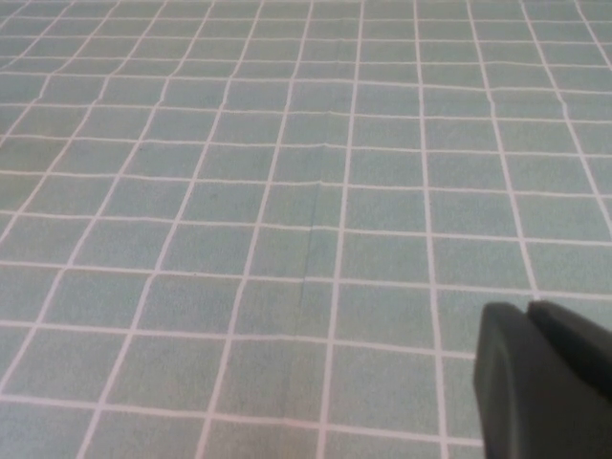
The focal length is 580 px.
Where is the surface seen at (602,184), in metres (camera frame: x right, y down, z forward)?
(0.181, -0.035, 0.355)

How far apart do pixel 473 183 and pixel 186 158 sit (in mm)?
187

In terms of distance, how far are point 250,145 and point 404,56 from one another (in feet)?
0.567

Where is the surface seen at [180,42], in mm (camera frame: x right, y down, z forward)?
(-110, -177, 518)

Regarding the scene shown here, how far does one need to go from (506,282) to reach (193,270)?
0.165 meters

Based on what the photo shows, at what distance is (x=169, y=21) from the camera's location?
0.552 metres

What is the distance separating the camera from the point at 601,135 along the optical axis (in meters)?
0.393

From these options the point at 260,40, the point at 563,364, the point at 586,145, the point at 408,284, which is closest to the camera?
the point at 563,364

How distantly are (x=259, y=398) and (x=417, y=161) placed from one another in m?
0.197

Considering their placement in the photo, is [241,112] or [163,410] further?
[241,112]

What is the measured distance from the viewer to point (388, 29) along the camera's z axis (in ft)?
1.719

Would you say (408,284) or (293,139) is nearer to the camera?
(408,284)

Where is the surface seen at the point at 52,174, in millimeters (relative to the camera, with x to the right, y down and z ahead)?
(-165, -44, 383)

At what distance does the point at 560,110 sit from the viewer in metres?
0.416

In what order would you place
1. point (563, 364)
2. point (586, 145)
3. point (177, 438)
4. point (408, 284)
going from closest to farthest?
1. point (563, 364)
2. point (177, 438)
3. point (408, 284)
4. point (586, 145)

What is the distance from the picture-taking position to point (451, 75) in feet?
1.508

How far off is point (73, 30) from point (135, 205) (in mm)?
281

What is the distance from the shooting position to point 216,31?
532mm

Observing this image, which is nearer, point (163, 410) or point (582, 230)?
point (163, 410)

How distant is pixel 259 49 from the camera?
19.83 inches

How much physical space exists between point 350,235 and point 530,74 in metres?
0.234

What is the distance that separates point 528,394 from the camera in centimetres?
6.6

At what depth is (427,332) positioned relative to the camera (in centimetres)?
28.0
